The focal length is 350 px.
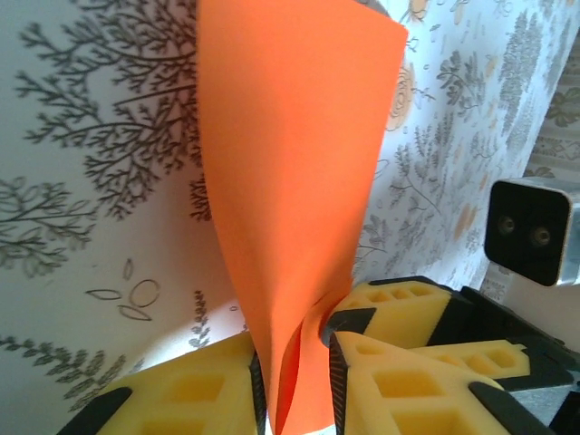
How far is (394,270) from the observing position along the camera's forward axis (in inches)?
8.76

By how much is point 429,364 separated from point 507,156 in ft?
1.392

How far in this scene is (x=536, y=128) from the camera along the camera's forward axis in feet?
1.784

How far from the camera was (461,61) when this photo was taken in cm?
19.6

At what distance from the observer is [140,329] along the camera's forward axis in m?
0.085

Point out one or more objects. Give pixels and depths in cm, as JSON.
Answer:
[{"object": "sheet", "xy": [290, 154], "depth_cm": 9.1}]

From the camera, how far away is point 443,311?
0.169 meters

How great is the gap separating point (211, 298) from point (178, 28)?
0.068 m

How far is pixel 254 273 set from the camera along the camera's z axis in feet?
0.297

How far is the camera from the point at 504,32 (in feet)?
0.793

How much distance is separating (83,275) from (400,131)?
14.0 cm

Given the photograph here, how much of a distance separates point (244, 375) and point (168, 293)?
0.103 feet

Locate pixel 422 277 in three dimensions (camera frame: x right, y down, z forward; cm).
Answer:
(6.9, 3.2, 18.9)

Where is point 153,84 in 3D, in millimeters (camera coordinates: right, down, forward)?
(-27, -26, 69)

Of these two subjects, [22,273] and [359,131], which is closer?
[22,273]

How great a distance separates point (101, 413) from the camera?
0.056 meters

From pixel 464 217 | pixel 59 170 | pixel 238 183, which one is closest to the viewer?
pixel 59 170

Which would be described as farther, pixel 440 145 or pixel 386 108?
pixel 440 145
